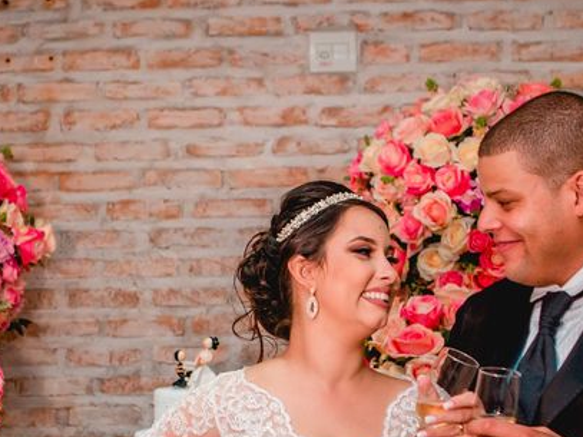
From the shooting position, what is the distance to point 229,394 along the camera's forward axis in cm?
234

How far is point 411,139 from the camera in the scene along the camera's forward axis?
287cm

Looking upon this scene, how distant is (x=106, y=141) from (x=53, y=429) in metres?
1.04

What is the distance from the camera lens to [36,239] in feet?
10.5

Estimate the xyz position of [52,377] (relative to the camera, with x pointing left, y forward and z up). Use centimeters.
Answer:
(85, 357, -57)

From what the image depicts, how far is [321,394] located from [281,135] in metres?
1.45

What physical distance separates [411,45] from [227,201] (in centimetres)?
85

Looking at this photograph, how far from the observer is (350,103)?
142 inches

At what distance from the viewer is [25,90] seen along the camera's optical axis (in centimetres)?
362

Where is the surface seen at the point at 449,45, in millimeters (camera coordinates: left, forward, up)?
(-550, 3622, 604)

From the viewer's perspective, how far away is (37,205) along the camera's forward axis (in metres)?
3.59

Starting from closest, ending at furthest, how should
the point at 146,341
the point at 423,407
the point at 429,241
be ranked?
the point at 423,407 → the point at 429,241 → the point at 146,341

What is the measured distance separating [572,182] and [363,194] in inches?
35.0

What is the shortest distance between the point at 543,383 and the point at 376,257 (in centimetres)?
46

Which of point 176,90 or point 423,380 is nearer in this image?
point 423,380

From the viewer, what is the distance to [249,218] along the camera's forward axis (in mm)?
3602

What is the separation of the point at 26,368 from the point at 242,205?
38.0 inches

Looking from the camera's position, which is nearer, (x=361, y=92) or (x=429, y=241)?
(x=429, y=241)

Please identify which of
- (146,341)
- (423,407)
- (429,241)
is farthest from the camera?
(146,341)

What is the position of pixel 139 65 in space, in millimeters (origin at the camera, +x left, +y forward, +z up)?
(539, 3617, 542)

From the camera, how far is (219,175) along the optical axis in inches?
142

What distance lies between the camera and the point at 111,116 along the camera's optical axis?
3.61 m

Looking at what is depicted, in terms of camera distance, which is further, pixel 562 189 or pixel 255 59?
pixel 255 59
